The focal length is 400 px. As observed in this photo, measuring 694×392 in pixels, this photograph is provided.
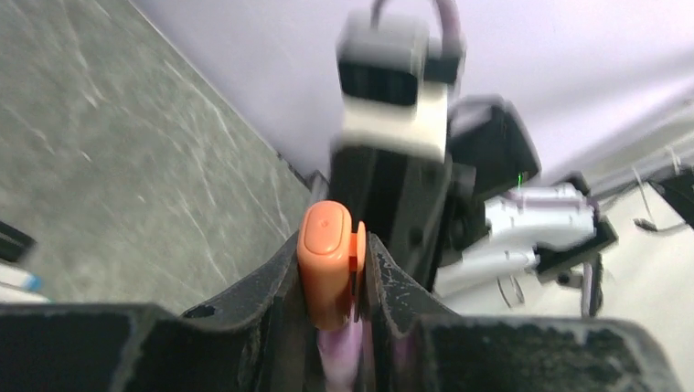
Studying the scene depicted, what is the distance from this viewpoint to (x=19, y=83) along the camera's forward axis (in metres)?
0.38

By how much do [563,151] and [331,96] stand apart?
0.45m

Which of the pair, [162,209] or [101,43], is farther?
[101,43]

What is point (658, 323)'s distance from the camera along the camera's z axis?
119.6 cm

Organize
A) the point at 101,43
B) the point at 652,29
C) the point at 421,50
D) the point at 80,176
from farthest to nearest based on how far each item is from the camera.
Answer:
the point at 652,29 → the point at 101,43 → the point at 80,176 → the point at 421,50

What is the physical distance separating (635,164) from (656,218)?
0.12 m

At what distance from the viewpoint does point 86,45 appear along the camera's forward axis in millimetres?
466

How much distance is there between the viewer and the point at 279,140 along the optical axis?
73.9 cm

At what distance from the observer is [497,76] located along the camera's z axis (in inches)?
25.12

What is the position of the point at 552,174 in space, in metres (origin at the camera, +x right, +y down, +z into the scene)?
(0.408, -0.042, 0.771)

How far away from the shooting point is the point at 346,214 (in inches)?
4.61

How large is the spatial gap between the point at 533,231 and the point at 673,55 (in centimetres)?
48.2

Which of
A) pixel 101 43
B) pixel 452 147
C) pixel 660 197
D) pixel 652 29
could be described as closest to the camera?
pixel 452 147

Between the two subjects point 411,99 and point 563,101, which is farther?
point 563,101

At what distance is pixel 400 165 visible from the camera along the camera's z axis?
20.5cm

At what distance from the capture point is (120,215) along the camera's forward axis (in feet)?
1.32

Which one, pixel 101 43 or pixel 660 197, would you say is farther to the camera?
pixel 660 197

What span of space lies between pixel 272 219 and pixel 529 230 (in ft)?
1.18

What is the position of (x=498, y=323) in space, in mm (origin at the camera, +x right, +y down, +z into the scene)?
(13, 11, 34)

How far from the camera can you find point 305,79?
666mm

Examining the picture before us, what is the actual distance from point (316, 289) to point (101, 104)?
1.514ft

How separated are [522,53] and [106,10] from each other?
0.60 m

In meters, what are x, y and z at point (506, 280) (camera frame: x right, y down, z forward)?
(0.325, 0.172, 0.798)
